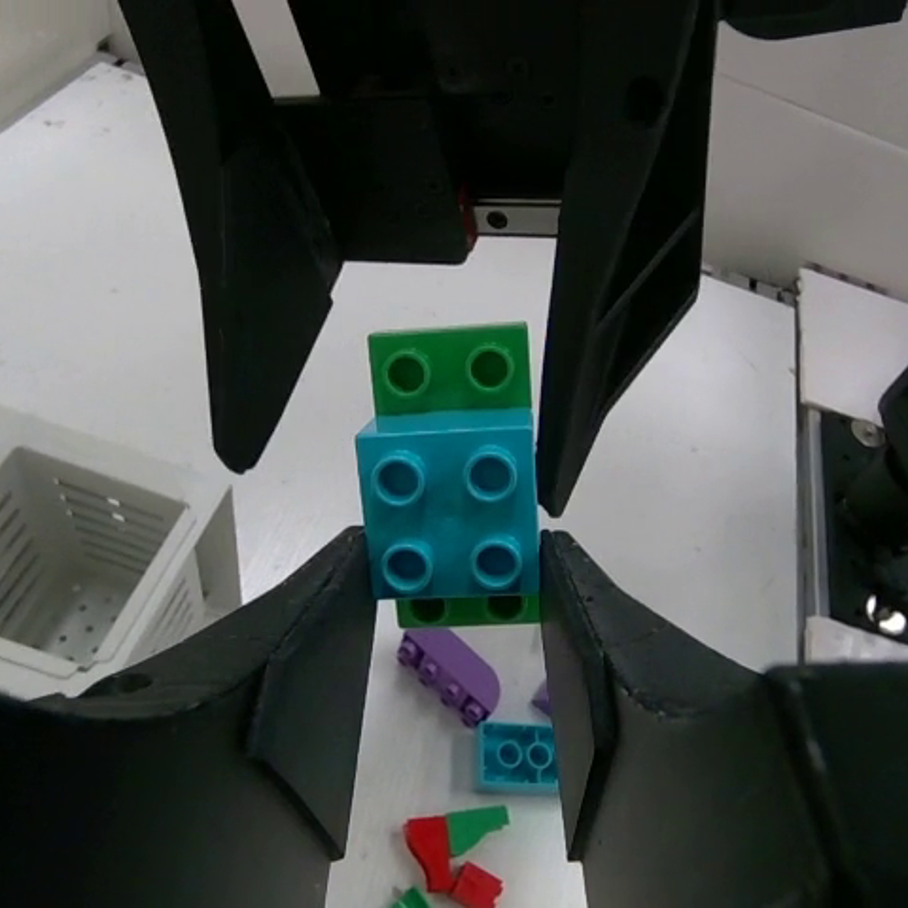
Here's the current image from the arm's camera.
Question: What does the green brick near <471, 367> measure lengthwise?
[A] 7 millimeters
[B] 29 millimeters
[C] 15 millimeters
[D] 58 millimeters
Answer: [B] 29 millimeters

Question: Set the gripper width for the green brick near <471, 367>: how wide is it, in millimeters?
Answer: 15 millimeters

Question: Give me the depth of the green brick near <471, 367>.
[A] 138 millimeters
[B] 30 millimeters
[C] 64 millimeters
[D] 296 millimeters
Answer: [A] 138 millimeters

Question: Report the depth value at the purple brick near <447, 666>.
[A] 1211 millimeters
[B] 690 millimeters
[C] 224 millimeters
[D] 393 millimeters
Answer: [D] 393 millimeters

